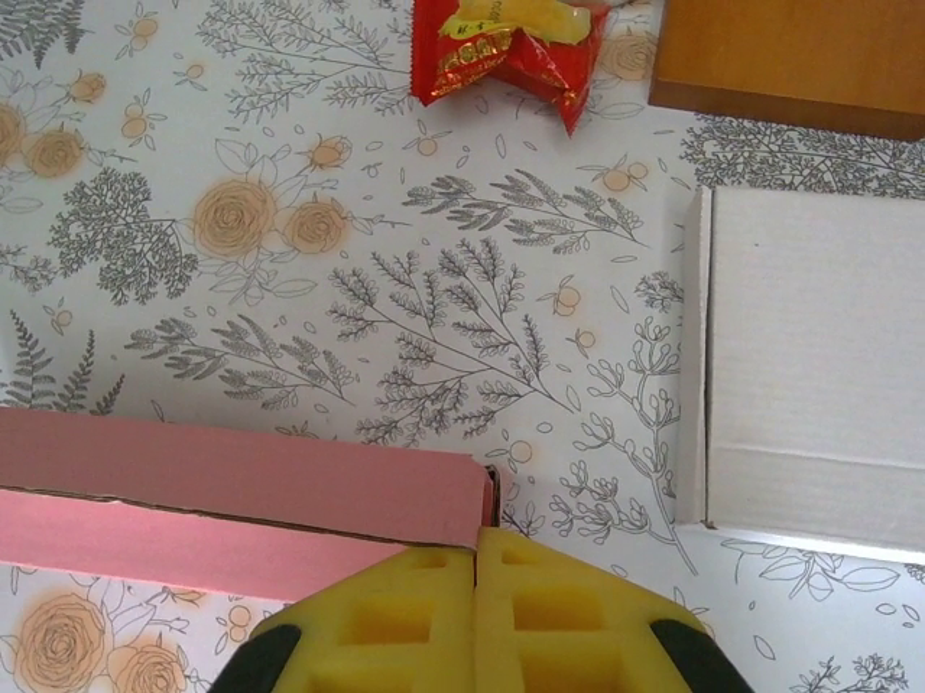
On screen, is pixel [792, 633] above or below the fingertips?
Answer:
below
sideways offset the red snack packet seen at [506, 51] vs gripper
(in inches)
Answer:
right: 0.7 in
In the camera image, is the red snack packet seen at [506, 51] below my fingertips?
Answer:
no
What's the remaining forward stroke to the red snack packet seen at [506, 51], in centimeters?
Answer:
19.5 cm
